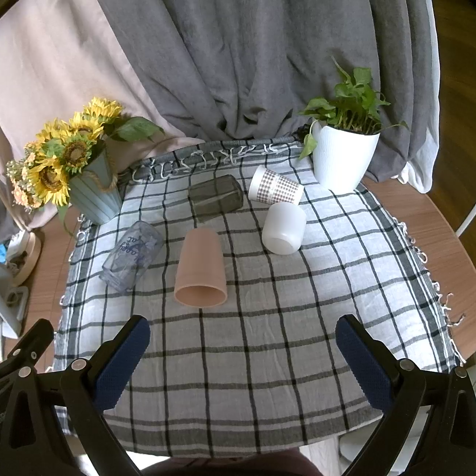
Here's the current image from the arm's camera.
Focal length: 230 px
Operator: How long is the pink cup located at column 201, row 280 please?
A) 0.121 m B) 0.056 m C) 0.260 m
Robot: A)
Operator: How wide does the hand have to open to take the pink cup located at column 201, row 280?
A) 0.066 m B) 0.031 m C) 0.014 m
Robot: A)
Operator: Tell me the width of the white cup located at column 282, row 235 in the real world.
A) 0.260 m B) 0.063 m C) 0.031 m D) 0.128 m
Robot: B)
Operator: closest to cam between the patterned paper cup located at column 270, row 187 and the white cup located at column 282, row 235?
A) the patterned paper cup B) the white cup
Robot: B)
